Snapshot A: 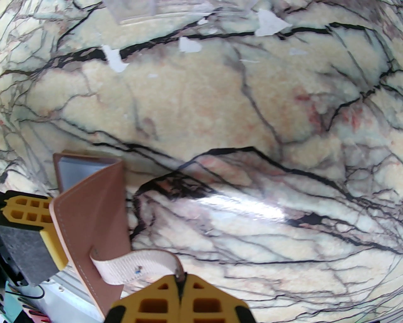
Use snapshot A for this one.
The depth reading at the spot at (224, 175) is 13.9 centimeters.
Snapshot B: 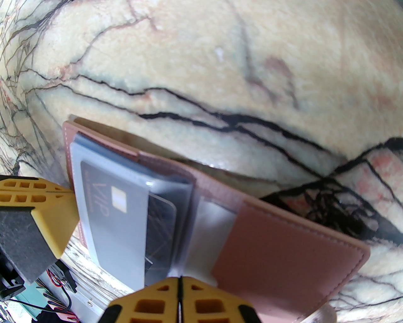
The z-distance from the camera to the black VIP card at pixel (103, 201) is 9.5 centimeters.
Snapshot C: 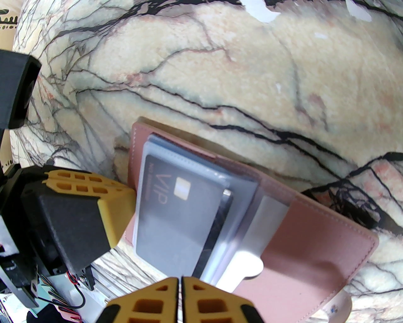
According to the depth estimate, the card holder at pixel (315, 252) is 8.1 centimeters from the camera.
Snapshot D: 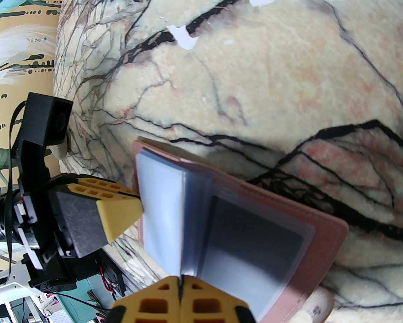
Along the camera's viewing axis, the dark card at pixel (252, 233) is 9.6 centimeters out.
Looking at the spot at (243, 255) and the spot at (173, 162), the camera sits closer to the spot at (243, 255).
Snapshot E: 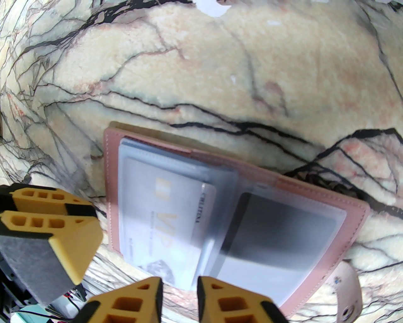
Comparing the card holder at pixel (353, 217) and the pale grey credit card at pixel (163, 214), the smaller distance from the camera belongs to the card holder.
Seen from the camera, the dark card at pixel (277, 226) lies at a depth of 9.2 centimeters.
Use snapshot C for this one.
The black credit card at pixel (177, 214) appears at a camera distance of 11.7 centimeters.
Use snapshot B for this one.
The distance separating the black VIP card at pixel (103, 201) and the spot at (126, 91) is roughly 5.2 centimeters.
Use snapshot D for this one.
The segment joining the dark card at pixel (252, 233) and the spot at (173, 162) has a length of 6.6 centimeters.
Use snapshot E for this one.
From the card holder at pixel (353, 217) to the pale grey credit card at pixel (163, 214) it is 10.3 centimeters.
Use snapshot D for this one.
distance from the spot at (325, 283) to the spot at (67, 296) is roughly 37.2 centimeters
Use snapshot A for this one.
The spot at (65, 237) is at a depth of 8.8 centimeters.
